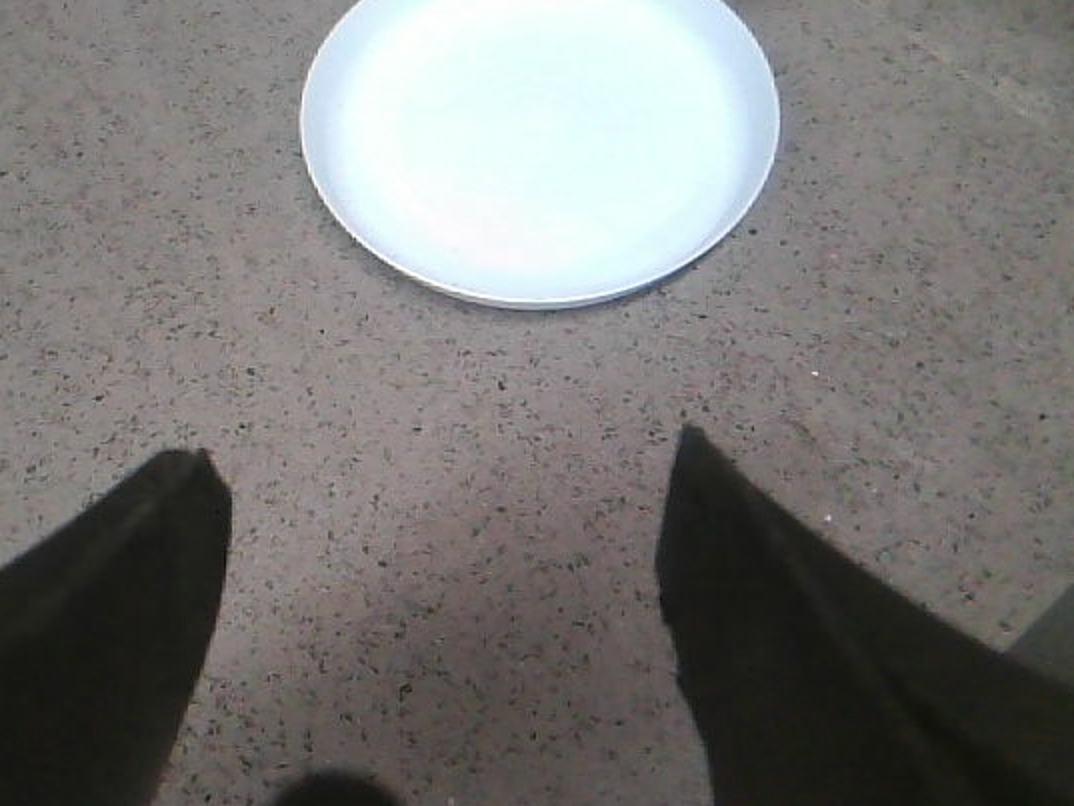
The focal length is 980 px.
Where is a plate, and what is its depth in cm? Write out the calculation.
Location: (539, 119)
Edges: (301, 124), (779, 124)
Apparent size = 779 - 301 = 478 px
Physical size ≈ 18.1 cm
Distance = focal length × physical size / apparent size = 980 × 18.1 / 478 = 37.1 cm
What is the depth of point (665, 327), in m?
0.346
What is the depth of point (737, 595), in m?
0.098
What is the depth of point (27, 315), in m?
0.368
